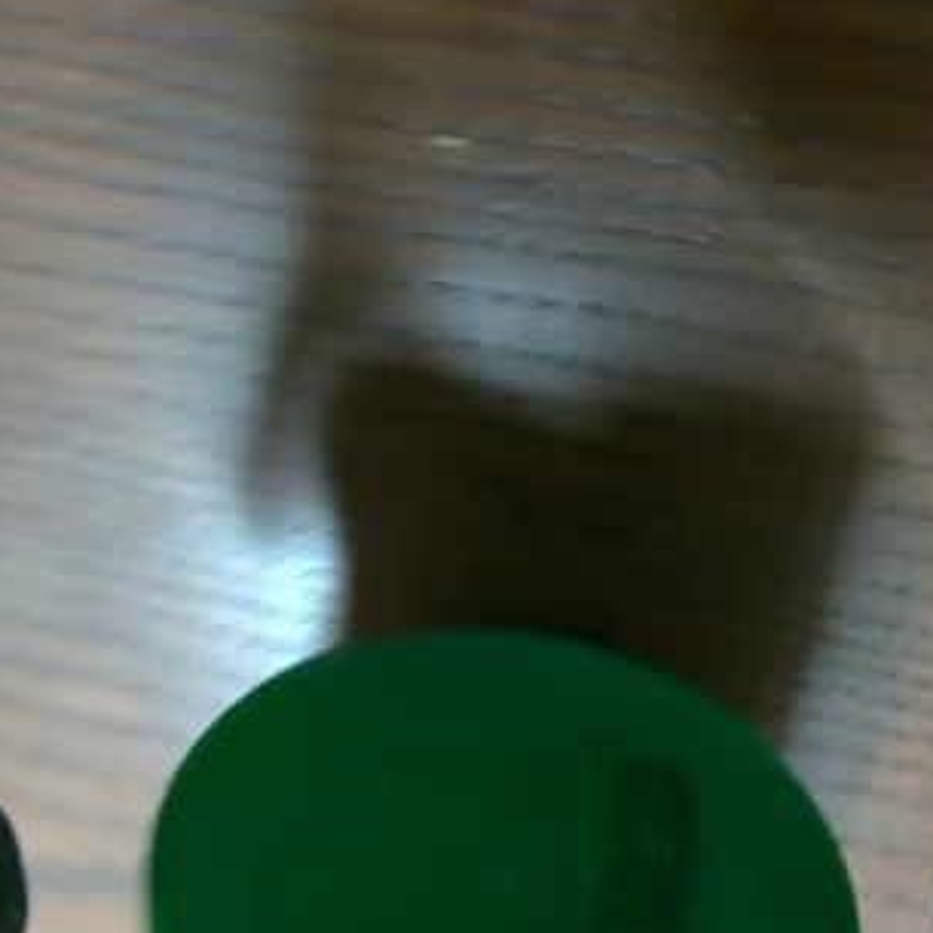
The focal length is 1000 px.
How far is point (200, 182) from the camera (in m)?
0.103
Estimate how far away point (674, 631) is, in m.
0.120
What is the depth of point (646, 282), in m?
0.100
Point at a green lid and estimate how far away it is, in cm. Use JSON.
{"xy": [497, 873], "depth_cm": 8.9}
